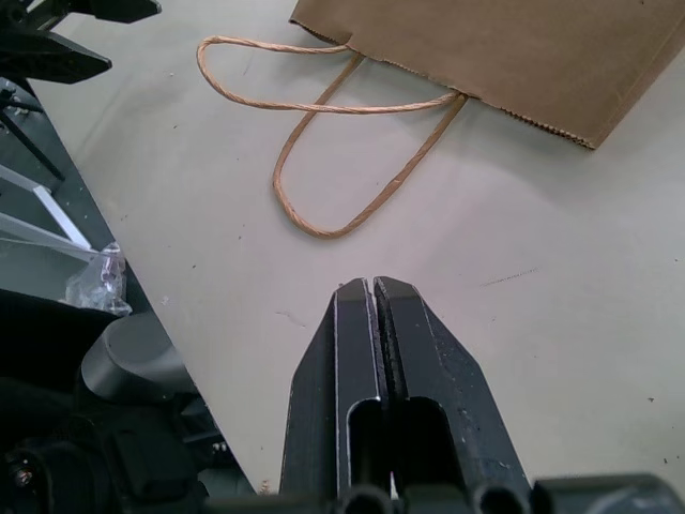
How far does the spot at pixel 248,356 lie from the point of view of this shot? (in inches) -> 7.5
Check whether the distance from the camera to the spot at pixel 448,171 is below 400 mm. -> Yes
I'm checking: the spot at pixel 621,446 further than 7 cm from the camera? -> Yes
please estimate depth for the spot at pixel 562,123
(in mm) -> 159
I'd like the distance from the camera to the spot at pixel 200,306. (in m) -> 0.214
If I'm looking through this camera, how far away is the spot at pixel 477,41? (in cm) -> 18.3
